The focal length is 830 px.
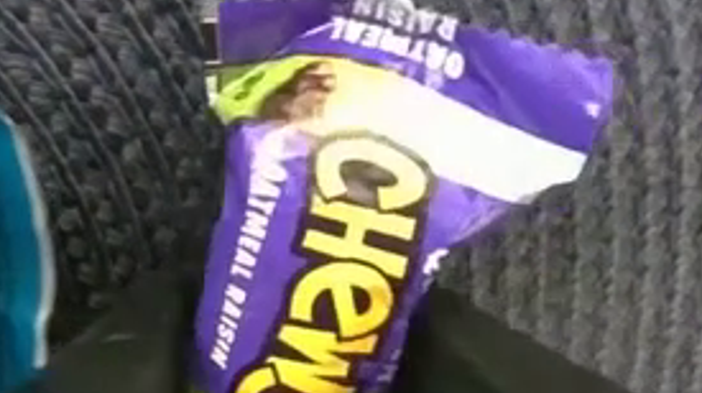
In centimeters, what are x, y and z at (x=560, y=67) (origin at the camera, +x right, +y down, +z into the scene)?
(1.9, -1.2, 8.0)

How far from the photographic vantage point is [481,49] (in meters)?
0.080

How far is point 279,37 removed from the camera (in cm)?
8.3

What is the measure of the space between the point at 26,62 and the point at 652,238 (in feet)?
0.276

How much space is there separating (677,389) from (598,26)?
0.181 ft

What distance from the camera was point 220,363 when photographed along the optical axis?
85 mm

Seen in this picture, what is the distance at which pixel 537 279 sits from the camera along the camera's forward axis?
116mm

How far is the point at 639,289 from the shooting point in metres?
0.121

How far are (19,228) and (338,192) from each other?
1.50 inches

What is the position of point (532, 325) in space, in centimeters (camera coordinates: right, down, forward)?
(2.4, 1.7, 11.9)

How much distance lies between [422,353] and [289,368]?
0.052 feet

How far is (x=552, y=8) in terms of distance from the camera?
0.340 feet

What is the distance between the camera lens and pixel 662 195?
0.117 meters

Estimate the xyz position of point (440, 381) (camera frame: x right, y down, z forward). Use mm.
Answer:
(9, 19, 89)

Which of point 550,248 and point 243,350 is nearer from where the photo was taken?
point 243,350

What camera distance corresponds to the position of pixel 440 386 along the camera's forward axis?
0.089 metres

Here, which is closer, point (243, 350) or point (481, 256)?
point (243, 350)

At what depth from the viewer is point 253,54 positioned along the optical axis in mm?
83

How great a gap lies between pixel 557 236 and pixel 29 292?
6.8cm

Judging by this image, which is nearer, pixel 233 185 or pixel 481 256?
pixel 233 185

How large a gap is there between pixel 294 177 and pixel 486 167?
1.8 cm
